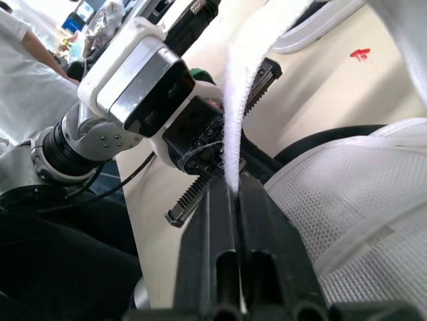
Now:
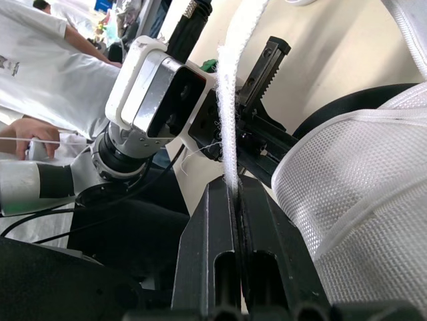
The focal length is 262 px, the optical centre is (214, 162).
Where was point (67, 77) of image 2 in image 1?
[12, 81]
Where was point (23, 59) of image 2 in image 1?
out of view
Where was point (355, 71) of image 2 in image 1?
[331, 114]
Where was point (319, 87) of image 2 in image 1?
[296, 124]
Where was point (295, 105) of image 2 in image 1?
[271, 137]
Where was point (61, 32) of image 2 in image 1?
[20, 35]
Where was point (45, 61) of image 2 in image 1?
out of view
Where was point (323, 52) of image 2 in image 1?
[301, 94]
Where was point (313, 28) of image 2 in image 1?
[292, 73]
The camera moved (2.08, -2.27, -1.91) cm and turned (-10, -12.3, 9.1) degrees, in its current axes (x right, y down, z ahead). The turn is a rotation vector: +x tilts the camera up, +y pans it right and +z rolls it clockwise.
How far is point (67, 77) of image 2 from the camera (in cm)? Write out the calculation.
In image 1: (12, 81)
Lens distortion: small
Corrected for the turn = (12, 81) rotated by (10, 12.3, -9.1) degrees = (69, 70)
Disparity in y = 70 - 77 = -7 px, too small to triangulate
Estimated depth ≈ 106.8 cm
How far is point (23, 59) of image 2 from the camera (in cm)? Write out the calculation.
In image 1: out of view, so can't triangulate
Estimated depth ≈ 98.6 cm
